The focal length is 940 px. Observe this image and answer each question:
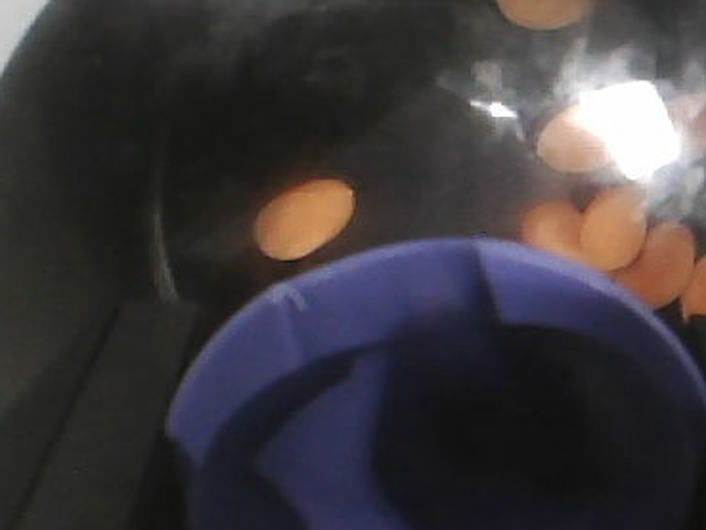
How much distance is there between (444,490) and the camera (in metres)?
0.094

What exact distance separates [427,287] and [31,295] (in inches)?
4.21

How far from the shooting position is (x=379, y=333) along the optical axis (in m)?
0.089

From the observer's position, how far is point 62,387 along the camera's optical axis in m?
0.097

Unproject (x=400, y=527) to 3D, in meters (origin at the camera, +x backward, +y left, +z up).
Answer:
(-0.095, -0.005, -0.025)

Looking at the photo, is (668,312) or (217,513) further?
(668,312)

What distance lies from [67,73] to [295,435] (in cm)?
10.1

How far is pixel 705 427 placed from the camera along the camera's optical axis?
0.302 feet

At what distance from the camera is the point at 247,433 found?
0.092 meters

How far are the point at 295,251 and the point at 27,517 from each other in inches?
4.48

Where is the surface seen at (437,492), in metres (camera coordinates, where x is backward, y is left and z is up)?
(-0.094, -0.008, -0.022)

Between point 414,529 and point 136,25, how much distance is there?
111mm

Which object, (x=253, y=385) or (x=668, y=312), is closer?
(x=253, y=385)

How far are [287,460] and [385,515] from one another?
0.011 meters

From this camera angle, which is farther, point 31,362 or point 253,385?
point 31,362

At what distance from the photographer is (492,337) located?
8.9 centimetres

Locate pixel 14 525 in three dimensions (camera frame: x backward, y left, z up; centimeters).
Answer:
(-8.1, 2.7, -2.0)

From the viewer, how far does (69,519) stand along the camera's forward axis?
8.3cm

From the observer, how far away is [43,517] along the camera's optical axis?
0.273ft

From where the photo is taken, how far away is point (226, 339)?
0.295 feet

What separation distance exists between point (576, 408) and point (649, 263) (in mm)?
94
